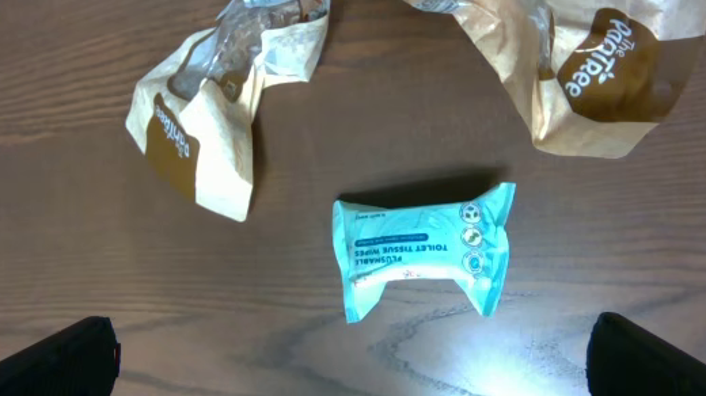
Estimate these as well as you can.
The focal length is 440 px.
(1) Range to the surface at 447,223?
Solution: 28.1 centimetres
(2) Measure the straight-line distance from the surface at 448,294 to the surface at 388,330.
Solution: 5.3 centimetres
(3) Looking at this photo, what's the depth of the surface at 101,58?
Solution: 38.7 centimetres
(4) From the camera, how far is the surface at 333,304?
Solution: 34.6 centimetres
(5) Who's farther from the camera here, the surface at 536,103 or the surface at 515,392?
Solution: The surface at 515,392
